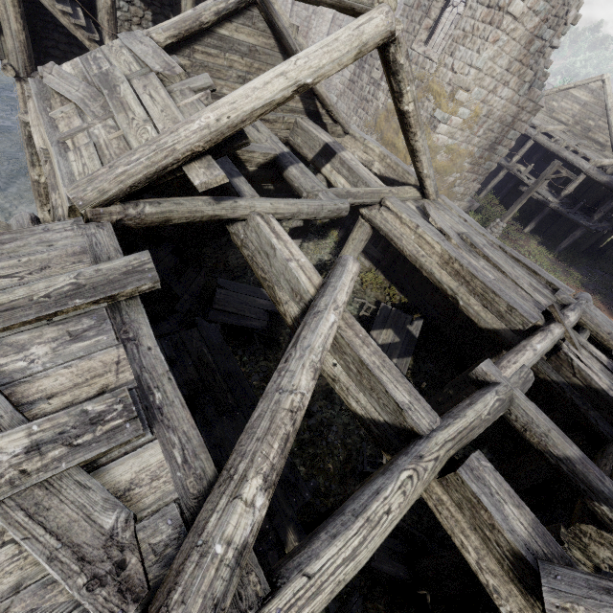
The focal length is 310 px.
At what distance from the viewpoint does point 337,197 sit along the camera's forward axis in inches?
267

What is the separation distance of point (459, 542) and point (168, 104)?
716 centimetres

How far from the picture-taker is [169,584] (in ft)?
5.73

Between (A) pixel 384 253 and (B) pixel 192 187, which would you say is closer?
(B) pixel 192 187

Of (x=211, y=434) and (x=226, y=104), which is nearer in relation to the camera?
(x=226, y=104)

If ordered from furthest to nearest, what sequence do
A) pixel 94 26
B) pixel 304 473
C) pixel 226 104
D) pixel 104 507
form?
pixel 94 26, pixel 304 473, pixel 226 104, pixel 104 507

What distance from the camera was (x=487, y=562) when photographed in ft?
10.3

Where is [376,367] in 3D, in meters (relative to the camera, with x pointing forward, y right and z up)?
(3.87, 0.89, -0.77)

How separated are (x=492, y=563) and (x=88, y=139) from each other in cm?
770

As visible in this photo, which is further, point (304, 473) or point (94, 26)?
point (94, 26)

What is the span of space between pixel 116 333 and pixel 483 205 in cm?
2617

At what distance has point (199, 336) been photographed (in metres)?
6.83

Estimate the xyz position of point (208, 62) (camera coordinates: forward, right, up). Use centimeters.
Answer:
(761, -244, 605)

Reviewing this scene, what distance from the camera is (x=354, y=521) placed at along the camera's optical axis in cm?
249

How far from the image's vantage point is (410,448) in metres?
3.24

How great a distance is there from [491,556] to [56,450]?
411cm

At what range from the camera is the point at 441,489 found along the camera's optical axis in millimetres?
3475

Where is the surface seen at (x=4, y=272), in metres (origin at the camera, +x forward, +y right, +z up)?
(3.16, -3.11, 0.35)

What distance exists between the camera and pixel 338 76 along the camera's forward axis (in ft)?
102

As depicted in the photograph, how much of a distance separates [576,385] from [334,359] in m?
4.72

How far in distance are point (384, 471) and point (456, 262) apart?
5.14m

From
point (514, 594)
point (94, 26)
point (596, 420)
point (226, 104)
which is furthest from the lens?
point (94, 26)

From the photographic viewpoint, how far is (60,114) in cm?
535
